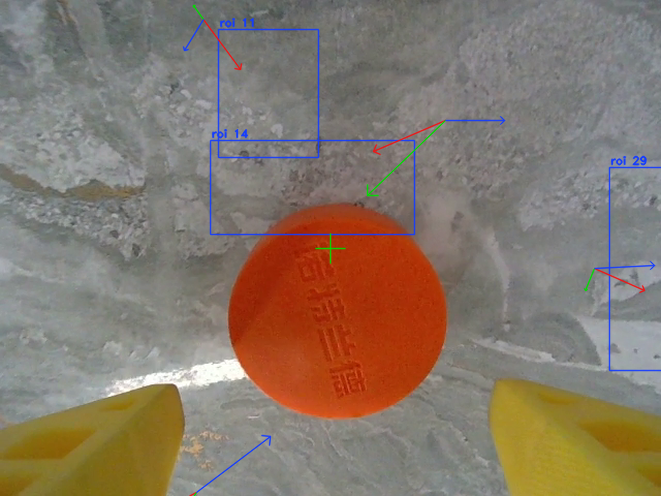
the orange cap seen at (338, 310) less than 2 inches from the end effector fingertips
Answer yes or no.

yes

